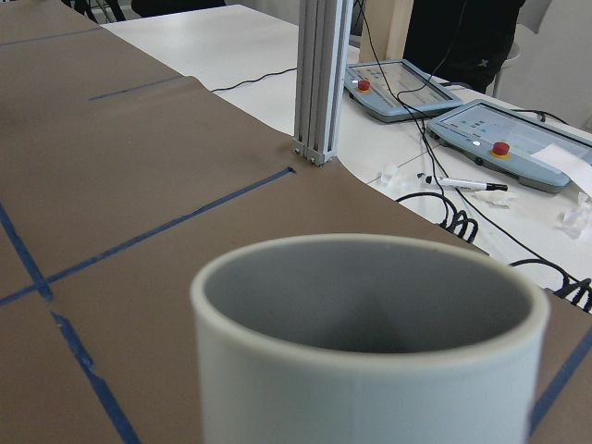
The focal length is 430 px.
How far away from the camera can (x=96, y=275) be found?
0.45 metres

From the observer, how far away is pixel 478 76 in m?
1.36

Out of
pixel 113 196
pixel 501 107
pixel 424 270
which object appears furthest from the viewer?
pixel 501 107

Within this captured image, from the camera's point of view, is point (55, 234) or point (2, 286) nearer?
point (2, 286)

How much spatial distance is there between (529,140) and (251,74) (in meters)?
0.71

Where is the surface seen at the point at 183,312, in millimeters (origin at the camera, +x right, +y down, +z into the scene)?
(-111, 89, 417)

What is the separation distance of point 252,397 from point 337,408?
0.064 feet

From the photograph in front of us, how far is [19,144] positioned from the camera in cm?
64.7

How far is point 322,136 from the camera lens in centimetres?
58.6

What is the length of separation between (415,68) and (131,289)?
987 millimetres

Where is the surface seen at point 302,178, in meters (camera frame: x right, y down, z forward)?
(0.007, -0.059, 0.603)

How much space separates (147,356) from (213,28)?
1.35m

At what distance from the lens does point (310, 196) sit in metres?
0.57

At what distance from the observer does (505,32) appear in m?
1.35

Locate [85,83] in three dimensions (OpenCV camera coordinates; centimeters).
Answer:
(-41.2, -26.6, 83.0)

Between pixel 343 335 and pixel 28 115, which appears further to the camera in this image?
pixel 28 115

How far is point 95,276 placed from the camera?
448 millimetres

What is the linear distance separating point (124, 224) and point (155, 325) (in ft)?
0.54

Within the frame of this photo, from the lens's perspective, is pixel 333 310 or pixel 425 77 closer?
pixel 333 310

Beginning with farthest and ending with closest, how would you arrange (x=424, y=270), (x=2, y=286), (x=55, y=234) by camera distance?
(x=55, y=234)
(x=2, y=286)
(x=424, y=270)

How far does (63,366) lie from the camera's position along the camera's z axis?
14.41 inches

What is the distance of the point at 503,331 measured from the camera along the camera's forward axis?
0.12 m

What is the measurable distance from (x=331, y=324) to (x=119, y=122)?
676 mm
